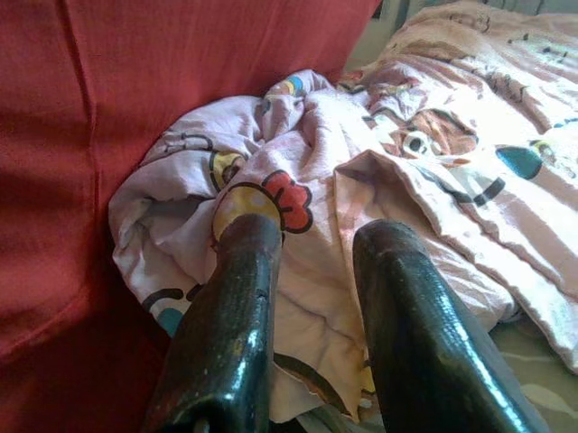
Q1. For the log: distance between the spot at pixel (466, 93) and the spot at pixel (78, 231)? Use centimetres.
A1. Approx. 63.4 centimetres

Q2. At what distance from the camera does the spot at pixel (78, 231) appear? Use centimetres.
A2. Approx. 28.8 centimetres

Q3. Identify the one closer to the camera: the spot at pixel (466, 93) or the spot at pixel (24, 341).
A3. The spot at pixel (24, 341)

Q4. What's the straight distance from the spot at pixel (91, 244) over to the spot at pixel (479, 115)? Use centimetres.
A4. Approx. 55.7 centimetres

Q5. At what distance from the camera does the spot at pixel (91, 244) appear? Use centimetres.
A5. Approx. 30.6 centimetres

